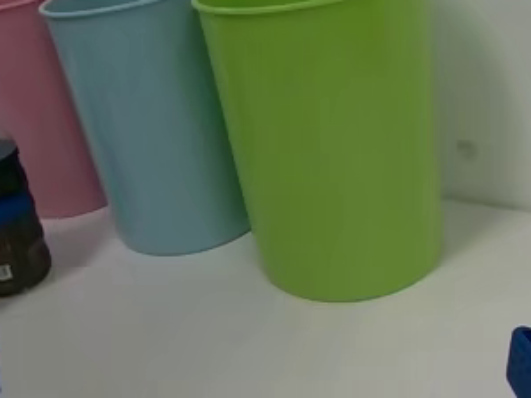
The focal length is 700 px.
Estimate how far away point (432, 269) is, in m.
0.52
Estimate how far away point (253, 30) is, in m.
0.42
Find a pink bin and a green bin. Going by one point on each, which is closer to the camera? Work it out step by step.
Pink bin: at (13, 66), depth ≈ 63.9 cm
Green bin: at (326, 96), depth ≈ 43.2 cm
Comparison: 43.2 < 63.9
Answer: green bin
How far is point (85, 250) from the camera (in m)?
0.65
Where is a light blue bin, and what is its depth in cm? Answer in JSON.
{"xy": [140, 76], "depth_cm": 52.5}
